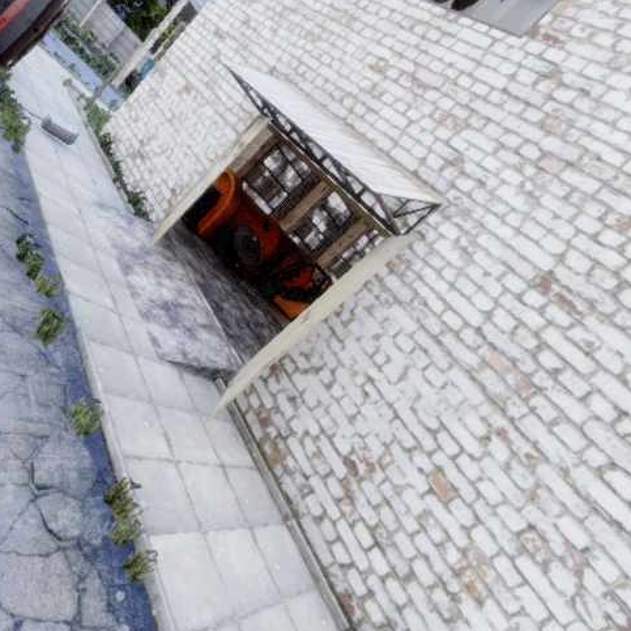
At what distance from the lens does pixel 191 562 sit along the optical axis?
13.9 ft

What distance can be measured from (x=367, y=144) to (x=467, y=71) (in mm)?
2183

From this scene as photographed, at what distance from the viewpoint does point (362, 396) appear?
23.6 ft

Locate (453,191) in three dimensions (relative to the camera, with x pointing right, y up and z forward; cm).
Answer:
(242, 217, 784)

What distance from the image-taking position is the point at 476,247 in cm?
727

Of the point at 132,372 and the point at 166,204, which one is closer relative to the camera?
the point at 132,372

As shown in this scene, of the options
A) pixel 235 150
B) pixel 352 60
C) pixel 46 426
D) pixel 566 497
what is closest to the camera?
pixel 46 426

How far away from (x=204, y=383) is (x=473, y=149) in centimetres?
648

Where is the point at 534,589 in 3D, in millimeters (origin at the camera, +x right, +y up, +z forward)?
(2737, -3462, 5285)

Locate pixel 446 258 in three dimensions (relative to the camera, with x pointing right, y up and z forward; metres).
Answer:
(2.19, 0.95, 7.44)

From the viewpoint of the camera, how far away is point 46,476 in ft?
11.8

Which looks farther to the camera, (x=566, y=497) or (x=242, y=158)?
(x=242, y=158)

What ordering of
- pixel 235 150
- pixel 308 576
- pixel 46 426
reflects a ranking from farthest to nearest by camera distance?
pixel 235 150 → pixel 308 576 → pixel 46 426

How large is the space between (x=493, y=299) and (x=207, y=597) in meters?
5.71

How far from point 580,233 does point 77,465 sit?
7.36 metres

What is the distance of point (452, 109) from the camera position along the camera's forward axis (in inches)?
334

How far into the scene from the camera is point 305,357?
26.1ft

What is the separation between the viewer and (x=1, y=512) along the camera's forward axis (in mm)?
3071

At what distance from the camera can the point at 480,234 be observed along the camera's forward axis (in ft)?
24.0

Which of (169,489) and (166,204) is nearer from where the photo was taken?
(169,489)

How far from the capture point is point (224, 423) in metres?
7.18

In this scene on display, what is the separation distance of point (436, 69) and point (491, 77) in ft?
3.86

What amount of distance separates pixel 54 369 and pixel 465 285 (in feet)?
20.2
